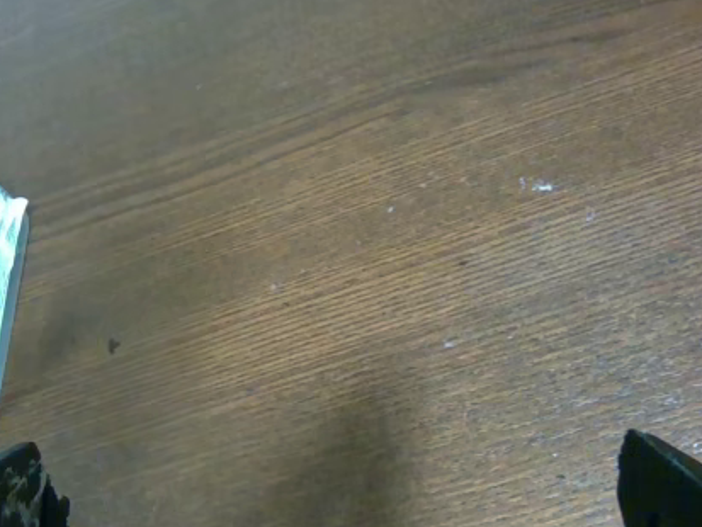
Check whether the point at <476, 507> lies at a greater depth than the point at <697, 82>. Nope
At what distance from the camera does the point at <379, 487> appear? 17.3 centimetres
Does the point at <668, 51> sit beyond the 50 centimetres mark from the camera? Nope
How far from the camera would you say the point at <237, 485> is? 18.0 centimetres
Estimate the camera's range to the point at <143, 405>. 19.9 centimetres
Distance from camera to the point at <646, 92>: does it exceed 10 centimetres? Yep
